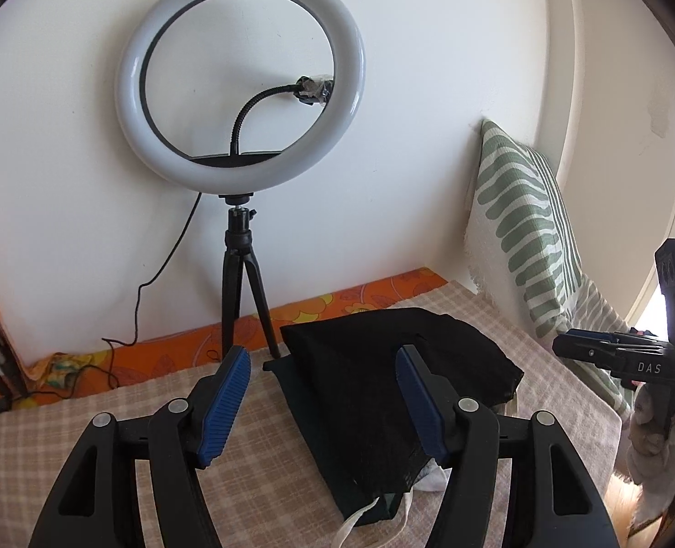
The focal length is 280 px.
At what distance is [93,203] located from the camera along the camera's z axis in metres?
0.215

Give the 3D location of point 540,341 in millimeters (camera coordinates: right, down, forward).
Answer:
(455, 148, 490)

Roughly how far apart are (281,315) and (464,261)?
614 mm

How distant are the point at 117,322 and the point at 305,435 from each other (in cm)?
29.9

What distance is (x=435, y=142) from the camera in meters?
0.483

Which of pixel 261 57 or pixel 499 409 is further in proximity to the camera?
pixel 499 409

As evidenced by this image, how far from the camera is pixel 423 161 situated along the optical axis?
0.491 m

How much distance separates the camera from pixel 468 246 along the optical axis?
2.037 feet

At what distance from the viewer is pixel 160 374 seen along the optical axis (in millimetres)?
301

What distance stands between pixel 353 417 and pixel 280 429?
0.106 meters

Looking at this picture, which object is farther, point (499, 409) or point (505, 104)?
point (505, 104)

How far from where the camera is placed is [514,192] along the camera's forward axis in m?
0.523

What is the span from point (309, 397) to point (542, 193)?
0.784 m

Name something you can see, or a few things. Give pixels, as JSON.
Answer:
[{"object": "ring light", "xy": [242, 93]}]

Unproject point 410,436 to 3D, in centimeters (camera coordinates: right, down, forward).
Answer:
(7.0, 15.1, 22.3)

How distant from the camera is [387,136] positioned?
415mm

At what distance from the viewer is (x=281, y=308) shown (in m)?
0.467
